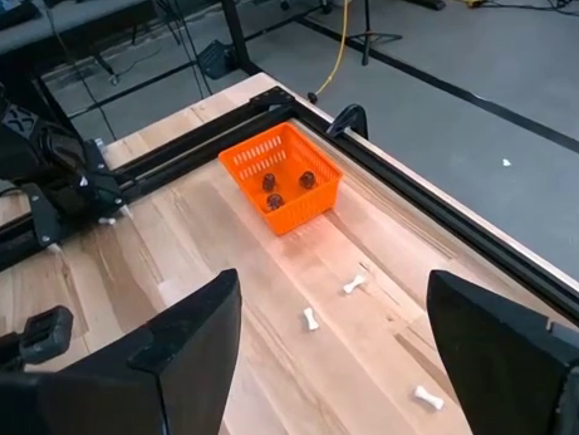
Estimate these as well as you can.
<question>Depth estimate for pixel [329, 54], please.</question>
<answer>2596 mm</answer>
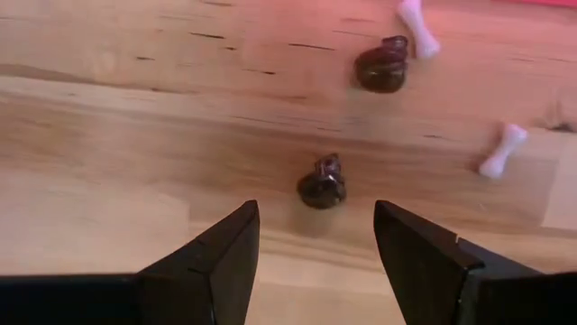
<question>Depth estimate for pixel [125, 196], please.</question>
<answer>137 mm</answer>
